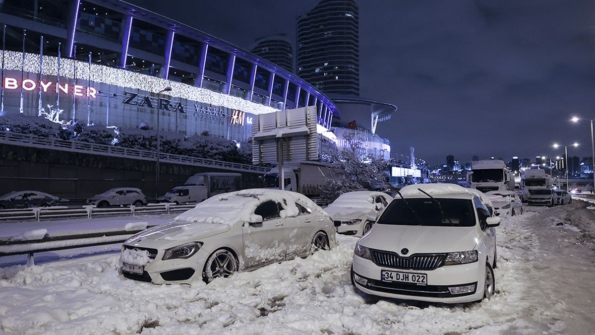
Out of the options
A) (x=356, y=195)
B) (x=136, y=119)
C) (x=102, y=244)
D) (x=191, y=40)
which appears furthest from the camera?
(x=191, y=40)

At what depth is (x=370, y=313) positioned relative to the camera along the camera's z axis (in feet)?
15.9

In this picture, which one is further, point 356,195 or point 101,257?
point 356,195

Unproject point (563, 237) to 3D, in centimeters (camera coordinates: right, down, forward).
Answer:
(877, 232, 1202)

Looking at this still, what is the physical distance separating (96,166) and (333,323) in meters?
33.5

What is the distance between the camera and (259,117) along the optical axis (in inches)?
634

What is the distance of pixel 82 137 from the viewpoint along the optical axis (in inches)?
1415

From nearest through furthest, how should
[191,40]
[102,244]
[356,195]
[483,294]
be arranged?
1. [483,294]
2. [102,244]
3. [356,195]
4. [191,40]

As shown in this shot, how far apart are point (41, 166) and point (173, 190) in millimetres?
10747

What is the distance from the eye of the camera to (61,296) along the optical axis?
5.27 metres

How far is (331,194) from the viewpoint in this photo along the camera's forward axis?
31219 mm

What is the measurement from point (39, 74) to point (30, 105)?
138 inches

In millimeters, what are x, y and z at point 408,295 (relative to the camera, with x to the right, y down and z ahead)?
(1509, 1735, 4961)

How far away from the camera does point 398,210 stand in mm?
6812

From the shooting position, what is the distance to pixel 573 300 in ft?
18.0

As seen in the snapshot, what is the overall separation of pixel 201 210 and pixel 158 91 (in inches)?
1824

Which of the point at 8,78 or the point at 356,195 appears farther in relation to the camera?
the point at 8,78

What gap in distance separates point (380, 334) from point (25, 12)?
49800mm

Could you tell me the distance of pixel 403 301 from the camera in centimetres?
543

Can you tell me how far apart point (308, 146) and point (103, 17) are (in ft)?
145

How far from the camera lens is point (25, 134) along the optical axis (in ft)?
100

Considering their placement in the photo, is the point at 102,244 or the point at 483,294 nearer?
the point at 483,294

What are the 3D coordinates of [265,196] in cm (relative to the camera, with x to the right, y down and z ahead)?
(-70, 62, 790)
